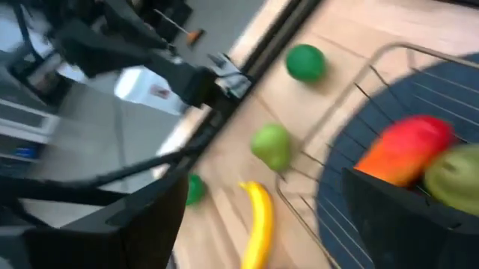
the banana at pixel (258, 232) distance (gripper tips): 13 in.
